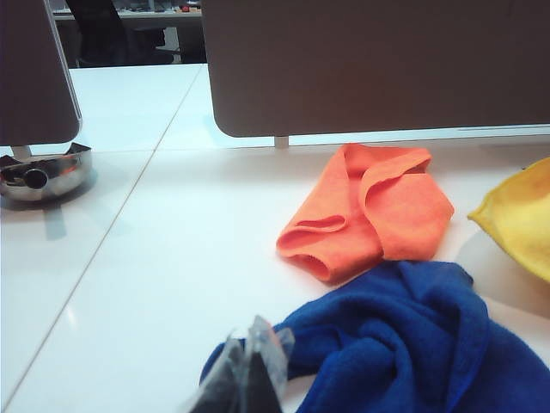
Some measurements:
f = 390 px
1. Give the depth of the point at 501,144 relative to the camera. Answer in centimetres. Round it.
About 60 centimetres from the camera.
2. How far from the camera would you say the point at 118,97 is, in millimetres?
I'd say 894 millimetres.
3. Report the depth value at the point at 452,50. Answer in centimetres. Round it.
The camera is 55 centimetres from the point at 452,50.
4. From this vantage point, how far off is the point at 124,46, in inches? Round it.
106 inches, roughly.
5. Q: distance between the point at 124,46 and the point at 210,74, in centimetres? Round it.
~254 centimetres
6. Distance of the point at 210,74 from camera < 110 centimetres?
Yes.
